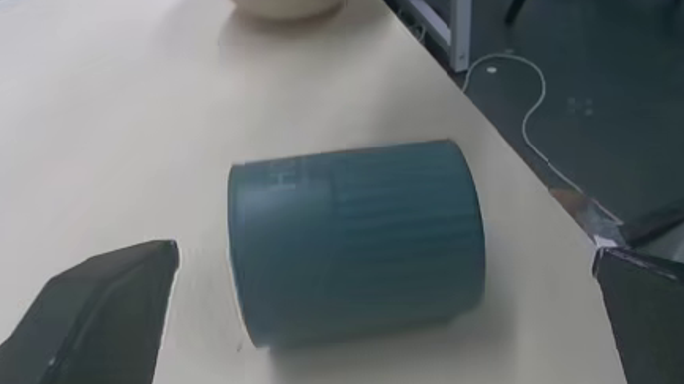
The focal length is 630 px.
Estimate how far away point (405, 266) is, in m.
0.244
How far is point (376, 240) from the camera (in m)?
0.241
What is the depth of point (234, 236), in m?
0.242
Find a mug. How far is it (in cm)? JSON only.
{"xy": [356, 240], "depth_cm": 24.1}
